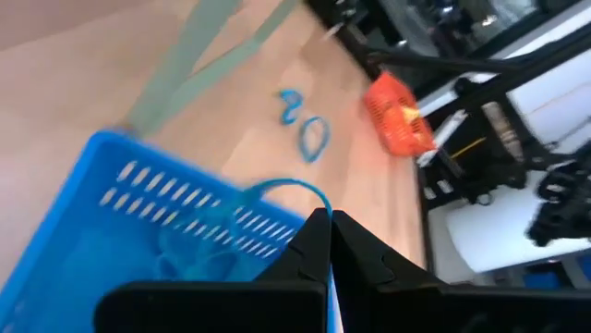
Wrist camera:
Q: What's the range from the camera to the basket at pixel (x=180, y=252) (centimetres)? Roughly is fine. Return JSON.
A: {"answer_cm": 20}
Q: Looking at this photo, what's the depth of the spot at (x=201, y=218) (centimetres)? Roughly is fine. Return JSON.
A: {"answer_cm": 19}
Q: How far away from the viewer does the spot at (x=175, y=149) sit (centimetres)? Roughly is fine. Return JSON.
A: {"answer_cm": 23}
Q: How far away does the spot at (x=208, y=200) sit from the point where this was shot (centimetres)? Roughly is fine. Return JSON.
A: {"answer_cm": 18}
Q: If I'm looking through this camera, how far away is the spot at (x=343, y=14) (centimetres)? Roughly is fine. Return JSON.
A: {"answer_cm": 62}
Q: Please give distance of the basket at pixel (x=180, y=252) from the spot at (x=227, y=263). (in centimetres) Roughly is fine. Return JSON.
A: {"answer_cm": 4}
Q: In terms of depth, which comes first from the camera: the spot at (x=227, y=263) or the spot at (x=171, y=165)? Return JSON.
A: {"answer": "spot at (x=171, y=165)"}
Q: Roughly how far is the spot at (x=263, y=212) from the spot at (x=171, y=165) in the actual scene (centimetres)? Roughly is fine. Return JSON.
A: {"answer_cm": 7}
